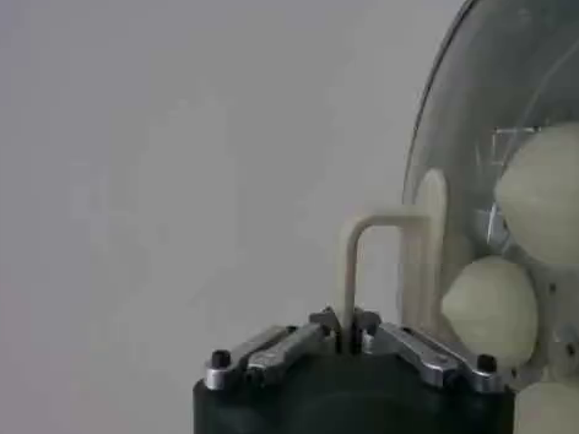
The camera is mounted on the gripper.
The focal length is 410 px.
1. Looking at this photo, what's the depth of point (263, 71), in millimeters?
510 millimeters.
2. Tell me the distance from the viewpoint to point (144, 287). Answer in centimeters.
54.4 centimeters.
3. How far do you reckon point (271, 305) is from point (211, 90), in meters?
0.287 meters.
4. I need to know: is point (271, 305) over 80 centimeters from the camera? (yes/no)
No.
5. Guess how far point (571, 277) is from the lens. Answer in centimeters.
21.5 centimeters.
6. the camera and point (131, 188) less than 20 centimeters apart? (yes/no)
No.
